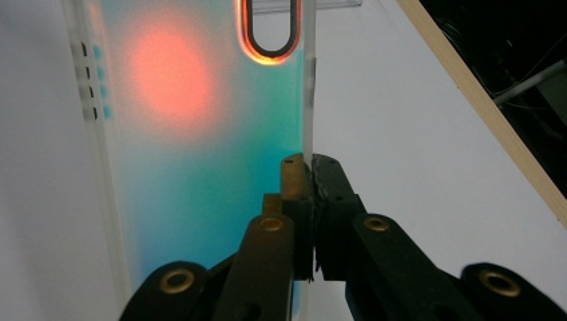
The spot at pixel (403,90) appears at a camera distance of 13.7 in.
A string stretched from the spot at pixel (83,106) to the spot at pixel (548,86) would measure 66.9 in.
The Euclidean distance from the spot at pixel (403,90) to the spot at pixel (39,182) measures 14.1 in.
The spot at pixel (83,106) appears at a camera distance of 8.4 in.
